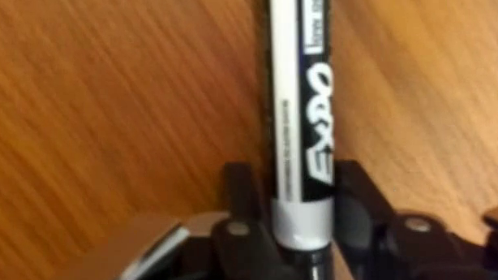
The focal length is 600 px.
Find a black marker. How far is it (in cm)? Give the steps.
Position in the image: (303, 77)
Endpoints: (270, 107), (332, 107)
Span in pixels = 332 - 270 = 62 px
Real span ≈ 1.6 cm
Depth = focal length · real span / span in pixels = 600 · 1.6 / 62 = 15.5 cm
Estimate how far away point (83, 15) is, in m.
0.166
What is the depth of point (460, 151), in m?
0.175
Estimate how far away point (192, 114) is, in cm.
17.2
